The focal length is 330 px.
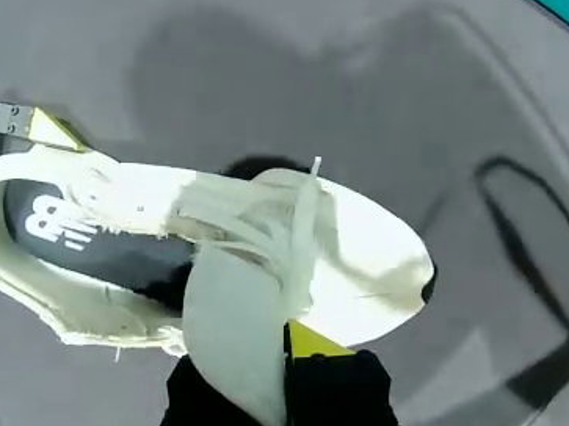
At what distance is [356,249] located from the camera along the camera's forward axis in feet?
0.529

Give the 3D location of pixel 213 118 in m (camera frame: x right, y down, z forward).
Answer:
(-0.046, -0.061, 0.205)

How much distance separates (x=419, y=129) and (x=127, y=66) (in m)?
0.209

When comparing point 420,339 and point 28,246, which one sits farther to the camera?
point 420,339

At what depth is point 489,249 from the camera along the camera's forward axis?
233 millimetres

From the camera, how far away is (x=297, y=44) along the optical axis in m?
0.203

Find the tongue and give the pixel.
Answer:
(237, 326)

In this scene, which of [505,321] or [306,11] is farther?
[505,321]

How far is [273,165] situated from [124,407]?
241 mm

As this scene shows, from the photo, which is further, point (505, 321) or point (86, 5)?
point (505, 321)

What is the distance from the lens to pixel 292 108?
20.9 centimetres

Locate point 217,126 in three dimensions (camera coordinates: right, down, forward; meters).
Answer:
(-0.043, -0.056, 0.206)

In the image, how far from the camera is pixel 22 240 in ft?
0.538

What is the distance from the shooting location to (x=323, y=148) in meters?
0.213

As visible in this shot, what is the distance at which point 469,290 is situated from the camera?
236 mm

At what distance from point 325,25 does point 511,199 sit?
202mm

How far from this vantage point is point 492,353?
24.8cm

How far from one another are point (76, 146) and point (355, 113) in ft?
0.596
